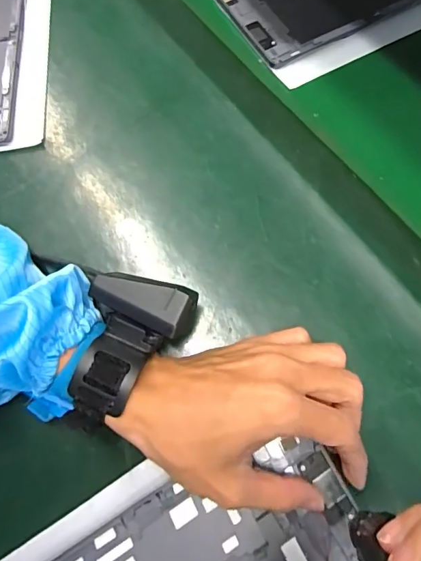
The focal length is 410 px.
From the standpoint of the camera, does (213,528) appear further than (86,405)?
Yes

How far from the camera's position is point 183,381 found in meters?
0.27

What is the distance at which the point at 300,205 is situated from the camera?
0.33 meters

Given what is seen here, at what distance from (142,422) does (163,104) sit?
0.25 meters

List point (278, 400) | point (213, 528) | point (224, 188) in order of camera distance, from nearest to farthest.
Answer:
point (278, 400) < point (213, 528) < point (224, 188)

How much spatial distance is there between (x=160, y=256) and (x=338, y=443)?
0.17 metres

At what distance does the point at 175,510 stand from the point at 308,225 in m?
0.21

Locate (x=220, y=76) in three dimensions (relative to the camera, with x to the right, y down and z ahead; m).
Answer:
(0.010, -0.200, 0.365)

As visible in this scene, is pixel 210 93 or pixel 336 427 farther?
pixel 210 93

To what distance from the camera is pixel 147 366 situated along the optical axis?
0.28 metres

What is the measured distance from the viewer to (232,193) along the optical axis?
338mm

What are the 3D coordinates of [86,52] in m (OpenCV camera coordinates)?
(-0.120, -0.225, 0.365)

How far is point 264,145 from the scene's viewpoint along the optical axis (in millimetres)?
346

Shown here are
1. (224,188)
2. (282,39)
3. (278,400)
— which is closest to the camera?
(278,400)

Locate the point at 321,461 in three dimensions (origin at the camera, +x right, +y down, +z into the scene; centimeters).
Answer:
(7.3, 11.0, 29.9)

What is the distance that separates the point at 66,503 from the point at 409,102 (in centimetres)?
41.9

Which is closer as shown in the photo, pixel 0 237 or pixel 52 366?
pixel 52 366

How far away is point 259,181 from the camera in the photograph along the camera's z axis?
338mm

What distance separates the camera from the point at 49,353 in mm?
258

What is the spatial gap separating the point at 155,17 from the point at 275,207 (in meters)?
0.24

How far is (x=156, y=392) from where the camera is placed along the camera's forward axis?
0.26 meters

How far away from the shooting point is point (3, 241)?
30.0cm

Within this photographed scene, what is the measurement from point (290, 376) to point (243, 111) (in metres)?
0.23
